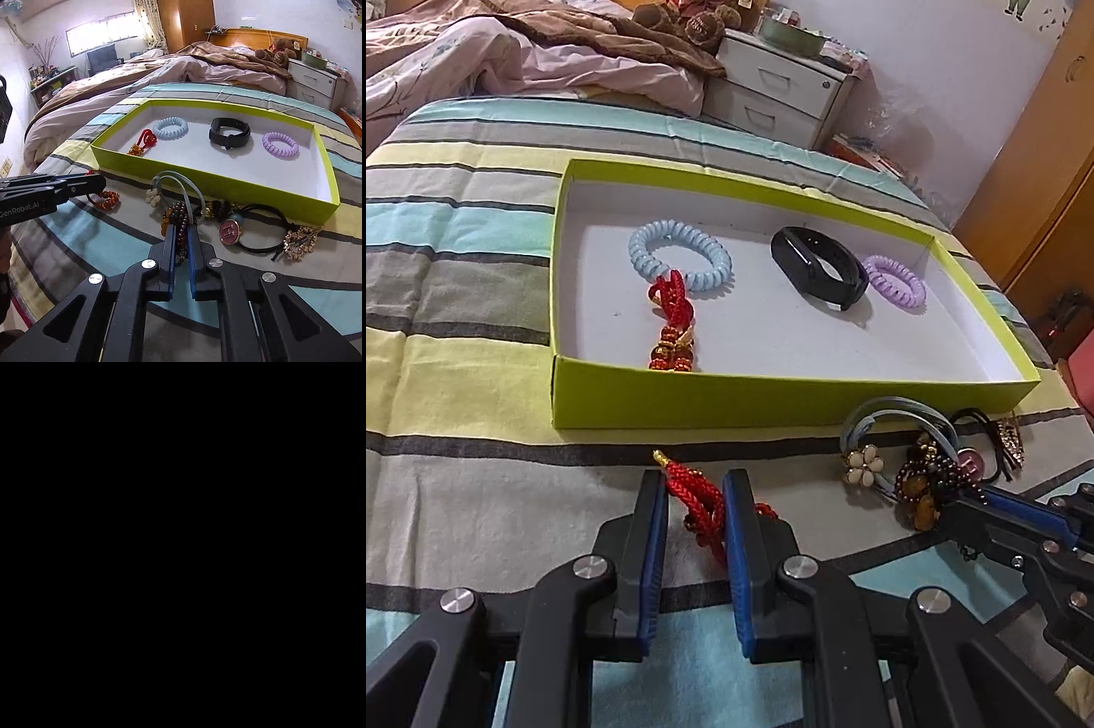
Find the depth of the black wristband @ (818, 266). Round it. Answer in a sentence. The camera is 23 cm from the black wristband @ (818, 266).
How much greater is the camera distance to the nightstand @ (775, 87) than to the green box lid @ (775, 402)? Round it. Tell me briefly. Approximately 97 cm.
Less than 6.9 cm between the lens and the cream flower @ (864, 466)? Reply YES or NO. NO
Is the camera closer to the surface at (691, 553) than to the surface at (689, 95)? Reply YES or NO. YES
Can you tell me which is farther away, the surface at (1030, 412) or the surface at (689, 472)? Answer in a sentence. It would be the surface at (1030, 412).
When you look at this photo, can you tell me which of the two, the surface at (1052, 428) or the surface at (1002, 203), is positioned farther away from the camera that took it? Answer in a sentence. The surface at (1002, 203) is farther.
distance camera the surface at (651, 411)
Round it. Tell me briefly. Roughly 14 cm.
